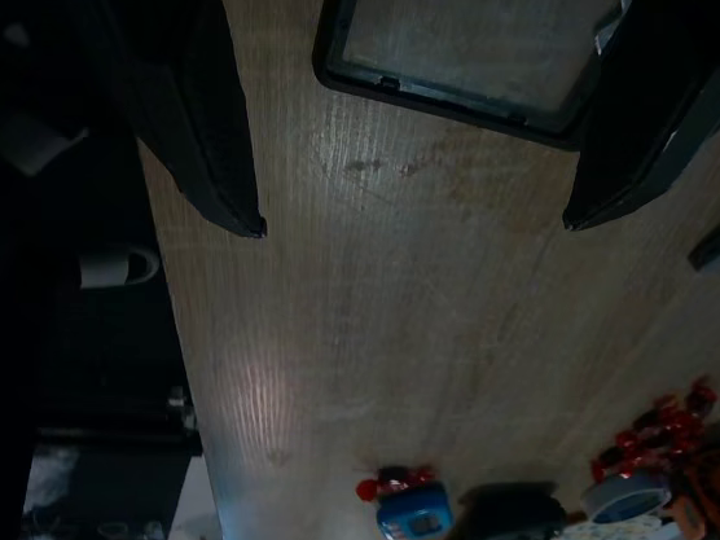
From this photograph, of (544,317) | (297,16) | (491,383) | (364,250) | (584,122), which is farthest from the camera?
(491,383)

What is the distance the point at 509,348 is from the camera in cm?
28.4

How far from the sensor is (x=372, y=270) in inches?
8.90

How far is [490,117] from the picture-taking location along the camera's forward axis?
0.18 meters

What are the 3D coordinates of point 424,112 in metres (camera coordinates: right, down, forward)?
(0.022, -0.053, 0.174)

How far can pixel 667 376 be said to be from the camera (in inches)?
13.13

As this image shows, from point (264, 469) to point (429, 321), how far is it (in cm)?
17.3

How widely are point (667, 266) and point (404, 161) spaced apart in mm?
157

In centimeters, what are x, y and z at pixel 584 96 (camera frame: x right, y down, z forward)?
(8.0, -6.2, 18.1)

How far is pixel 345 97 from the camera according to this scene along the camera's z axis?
16.9 cm

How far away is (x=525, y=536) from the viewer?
1.370 ft

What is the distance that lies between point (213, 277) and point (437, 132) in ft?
0.36

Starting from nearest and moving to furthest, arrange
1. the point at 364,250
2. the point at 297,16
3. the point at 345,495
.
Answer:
the point at 297,16, the point at 364,250, the point at 345,495

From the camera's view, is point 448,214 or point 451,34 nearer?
point 451,34

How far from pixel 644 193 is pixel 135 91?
0.08 metres

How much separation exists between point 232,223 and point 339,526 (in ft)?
1.35

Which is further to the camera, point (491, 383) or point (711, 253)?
point (491, 383)

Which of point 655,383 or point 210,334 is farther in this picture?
point 655,383

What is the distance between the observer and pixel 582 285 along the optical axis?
0.25m

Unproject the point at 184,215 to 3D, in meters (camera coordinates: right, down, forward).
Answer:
(-0.065, -0.020, 0.192)

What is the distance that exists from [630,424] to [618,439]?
0.02 meters

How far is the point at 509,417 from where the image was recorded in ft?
1.12

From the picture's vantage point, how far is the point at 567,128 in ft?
0.62
